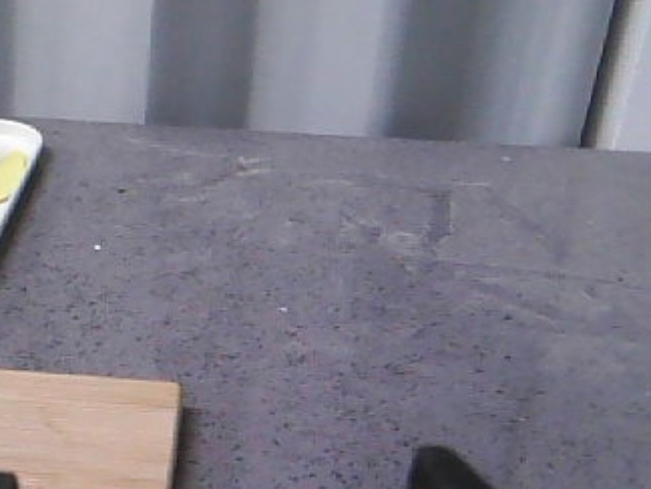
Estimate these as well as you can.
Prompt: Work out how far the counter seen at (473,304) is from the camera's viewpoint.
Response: I'd say 0.537 metres.

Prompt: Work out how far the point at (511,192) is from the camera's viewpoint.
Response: I'd say 0.670 metres.

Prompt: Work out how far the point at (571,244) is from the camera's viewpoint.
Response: I'd say 0.610 metres.

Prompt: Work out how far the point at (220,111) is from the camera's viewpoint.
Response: I'd say 0.752 metres.

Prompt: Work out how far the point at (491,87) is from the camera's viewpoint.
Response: I'd say 0.747 metres.

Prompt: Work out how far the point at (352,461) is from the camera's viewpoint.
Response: I'd say 0.414 metres.

